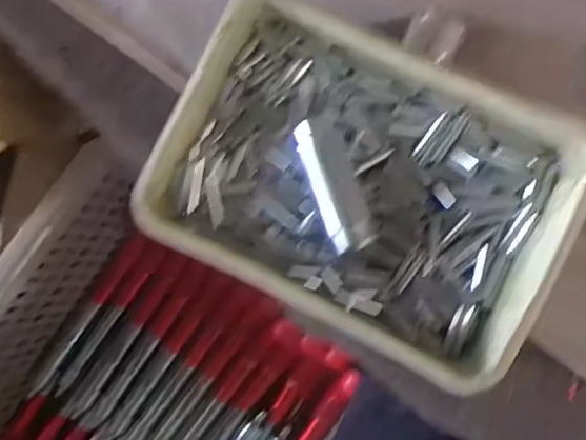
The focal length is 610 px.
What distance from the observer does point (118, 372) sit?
0.875m

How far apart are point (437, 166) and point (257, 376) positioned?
582 mm

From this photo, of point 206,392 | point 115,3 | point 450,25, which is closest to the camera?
point 450,25

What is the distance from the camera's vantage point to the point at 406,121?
1.073 feet

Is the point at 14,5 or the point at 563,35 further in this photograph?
the point at 14,5

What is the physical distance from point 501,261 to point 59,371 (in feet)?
2.497

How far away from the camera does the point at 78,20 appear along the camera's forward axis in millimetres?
347

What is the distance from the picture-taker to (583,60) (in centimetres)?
32.5

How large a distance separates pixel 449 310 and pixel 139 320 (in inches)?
25.33

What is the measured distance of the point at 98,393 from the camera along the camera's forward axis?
882 millimetres

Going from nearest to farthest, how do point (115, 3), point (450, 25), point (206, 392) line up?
point (450, 25) < point (115, 3) < point (206, 392)

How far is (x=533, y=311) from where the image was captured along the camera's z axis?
28.7cm

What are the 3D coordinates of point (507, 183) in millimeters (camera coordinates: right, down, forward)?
(111, -19, 319)

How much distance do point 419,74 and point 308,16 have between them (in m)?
0.063

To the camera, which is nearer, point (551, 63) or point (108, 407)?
point (551, 63)

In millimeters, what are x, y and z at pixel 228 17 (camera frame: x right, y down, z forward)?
(-33, -103, 306)

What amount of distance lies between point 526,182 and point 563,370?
0.099 meters

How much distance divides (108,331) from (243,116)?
2.104 ft

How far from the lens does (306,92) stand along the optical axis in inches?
12.72

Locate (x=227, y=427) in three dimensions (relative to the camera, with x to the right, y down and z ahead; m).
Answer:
(-0.091, 0.290, 0.843)

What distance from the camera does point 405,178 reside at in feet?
1.077

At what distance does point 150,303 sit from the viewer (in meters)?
0.874
